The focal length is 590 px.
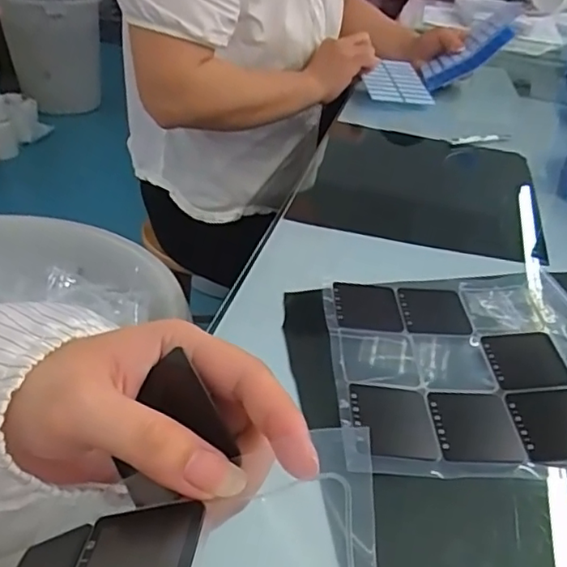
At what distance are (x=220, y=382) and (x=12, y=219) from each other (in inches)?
31.42

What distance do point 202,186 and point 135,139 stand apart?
12.3cm

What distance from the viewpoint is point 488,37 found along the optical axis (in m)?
0.824

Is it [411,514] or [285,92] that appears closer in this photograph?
[411,514]

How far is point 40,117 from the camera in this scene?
2.477 m

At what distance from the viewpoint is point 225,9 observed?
0.719 m

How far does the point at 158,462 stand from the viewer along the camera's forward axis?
191mm

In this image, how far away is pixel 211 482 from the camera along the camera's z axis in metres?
0.190

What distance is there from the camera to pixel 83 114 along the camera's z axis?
2472 millimetres

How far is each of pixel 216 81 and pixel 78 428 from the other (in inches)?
24.16

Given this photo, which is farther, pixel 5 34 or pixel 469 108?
pixel 5 34

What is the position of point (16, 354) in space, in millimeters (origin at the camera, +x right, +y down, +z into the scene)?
(-97, 27, 218)

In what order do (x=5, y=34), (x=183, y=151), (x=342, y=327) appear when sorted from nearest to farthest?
(x=342, y=327), (x=183, y=151), (x=5, y=34)

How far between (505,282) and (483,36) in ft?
1.670

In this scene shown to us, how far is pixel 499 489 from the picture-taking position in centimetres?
31.1

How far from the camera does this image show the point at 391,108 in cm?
84.1

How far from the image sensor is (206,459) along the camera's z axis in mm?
193

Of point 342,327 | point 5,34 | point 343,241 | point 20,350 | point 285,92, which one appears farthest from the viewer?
point 5,34

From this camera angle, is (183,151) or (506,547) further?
(183,151)

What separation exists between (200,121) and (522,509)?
60.7cm

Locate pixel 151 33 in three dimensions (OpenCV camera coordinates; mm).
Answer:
(-148, -279, 710)

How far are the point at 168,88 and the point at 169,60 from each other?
3.0cm

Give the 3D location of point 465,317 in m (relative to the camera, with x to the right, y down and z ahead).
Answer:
(0.140, 0.026, 0.443)
